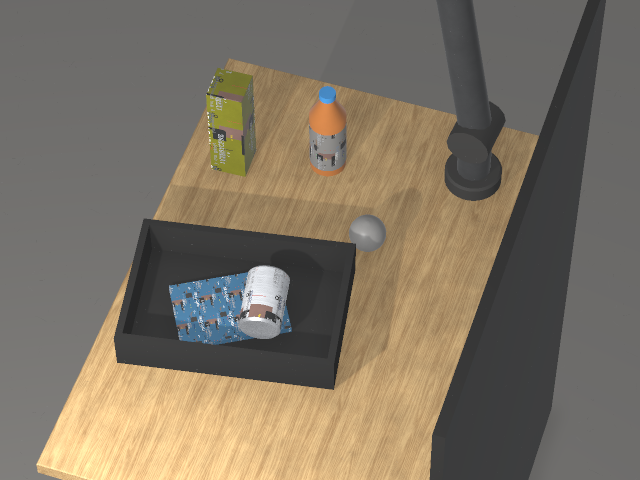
So how far away from us is the can located at (264, 302) in this picture, in feet?
13.1 feet
The ball located at (367, 233) is how far from the camera, in feet?
13.5 feet
Tell me whether point (41, 423) is closer to the camera than point (188, 285).
no
Please report the distance between the lens and the box located at (231, 122). Give it in feet.
13.6 feet
Please give distance of the ball located at (367, 233) from the bottle located at (327, 134). Give it in feet.
0.7 feet
